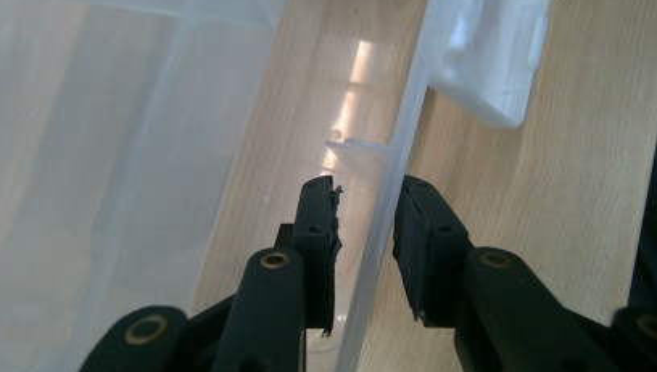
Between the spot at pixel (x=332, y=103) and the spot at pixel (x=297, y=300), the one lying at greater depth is the spot at pixel (x=332, y=103).
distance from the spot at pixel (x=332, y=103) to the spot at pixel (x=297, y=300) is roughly 149 mm
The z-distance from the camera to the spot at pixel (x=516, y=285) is 65 mm.
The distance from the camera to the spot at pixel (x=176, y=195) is 210 mm.
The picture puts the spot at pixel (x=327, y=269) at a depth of 79 mm.
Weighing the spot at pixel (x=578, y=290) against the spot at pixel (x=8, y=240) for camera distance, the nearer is the spot at pixel (x=578, y=290).
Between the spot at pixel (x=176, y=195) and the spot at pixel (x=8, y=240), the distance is 129 mm.
